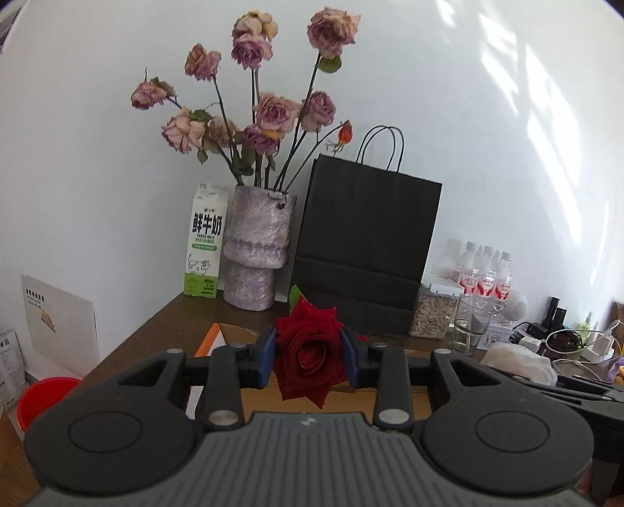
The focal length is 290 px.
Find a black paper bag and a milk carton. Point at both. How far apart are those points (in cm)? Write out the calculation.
Black paper bag: at (369, 220), depth ≈ 54.0 cm
Milk carton: at (202, 252), depth ≈ 55.9 cm
Gap across the image ≈ 33.3 cm
Depth gap = 55.9 - 54.0 = 1.9 cm
Total distance = √(gap across the image² + depth gap²) = √(33.3² + 1.9²) = 33.4 cm
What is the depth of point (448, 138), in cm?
59.9
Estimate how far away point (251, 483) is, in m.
0.039
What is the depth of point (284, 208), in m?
0.535
